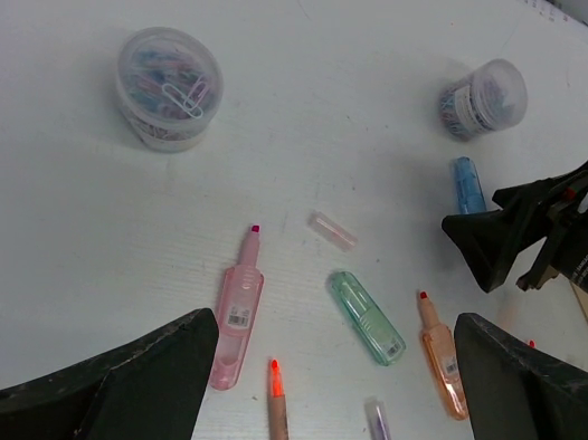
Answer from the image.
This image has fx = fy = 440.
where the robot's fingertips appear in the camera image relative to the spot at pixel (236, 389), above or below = above
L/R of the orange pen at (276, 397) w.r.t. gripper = left
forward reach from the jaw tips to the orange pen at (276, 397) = 4.8 cm
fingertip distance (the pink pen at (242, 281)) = 17.1 cm
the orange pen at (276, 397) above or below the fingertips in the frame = below
